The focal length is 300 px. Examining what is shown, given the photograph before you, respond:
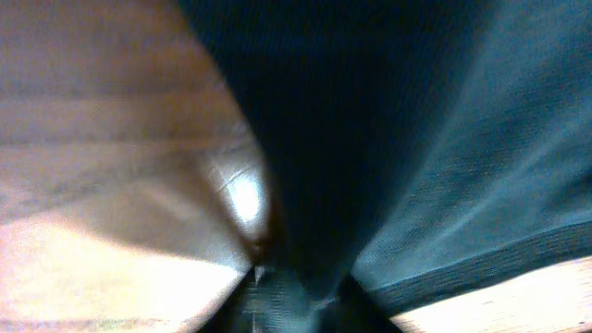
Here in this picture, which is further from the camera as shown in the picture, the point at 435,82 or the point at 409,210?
the point at 409,210

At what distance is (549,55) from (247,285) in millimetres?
95

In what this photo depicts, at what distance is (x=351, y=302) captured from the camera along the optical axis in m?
0.07

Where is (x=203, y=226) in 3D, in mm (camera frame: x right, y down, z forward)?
(-25, 16, 80)

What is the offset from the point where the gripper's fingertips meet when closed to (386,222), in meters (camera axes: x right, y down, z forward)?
(0.029, -0.016, 0.002)

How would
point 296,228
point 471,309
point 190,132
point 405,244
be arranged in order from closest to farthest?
point 190,132 < point 296,228 < point 405,244 < point 471,309

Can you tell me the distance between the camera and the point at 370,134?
0.07m

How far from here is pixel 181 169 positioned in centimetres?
6.9

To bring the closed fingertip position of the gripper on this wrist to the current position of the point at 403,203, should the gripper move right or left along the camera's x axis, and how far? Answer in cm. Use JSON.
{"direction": "right", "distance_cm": 3.4}

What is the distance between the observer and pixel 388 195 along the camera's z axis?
9.0 cm

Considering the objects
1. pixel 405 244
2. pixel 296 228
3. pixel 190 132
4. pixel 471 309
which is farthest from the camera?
pixel 471 309

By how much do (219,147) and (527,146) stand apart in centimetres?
9.3

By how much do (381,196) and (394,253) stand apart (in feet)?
0.11

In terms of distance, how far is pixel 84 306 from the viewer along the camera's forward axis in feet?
0.29

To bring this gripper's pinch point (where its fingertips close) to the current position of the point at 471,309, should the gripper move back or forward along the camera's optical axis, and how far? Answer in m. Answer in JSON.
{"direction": "forward", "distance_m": 0.059}

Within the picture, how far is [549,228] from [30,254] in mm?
176

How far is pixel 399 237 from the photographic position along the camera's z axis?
105mm

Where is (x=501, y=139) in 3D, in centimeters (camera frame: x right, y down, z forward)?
(6.1, -0.8, 9.0)

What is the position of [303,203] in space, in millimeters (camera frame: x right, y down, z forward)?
(1, 10, 83)

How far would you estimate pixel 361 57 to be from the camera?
0.06m

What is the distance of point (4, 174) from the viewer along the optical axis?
0.06m

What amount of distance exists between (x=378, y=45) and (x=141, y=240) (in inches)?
2.96

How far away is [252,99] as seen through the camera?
2.49 inches

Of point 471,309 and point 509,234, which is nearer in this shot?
point 509,234

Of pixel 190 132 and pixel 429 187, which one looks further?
pixel 429 187

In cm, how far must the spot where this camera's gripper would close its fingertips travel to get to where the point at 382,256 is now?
3.5

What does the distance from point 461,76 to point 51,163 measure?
0.09 metres
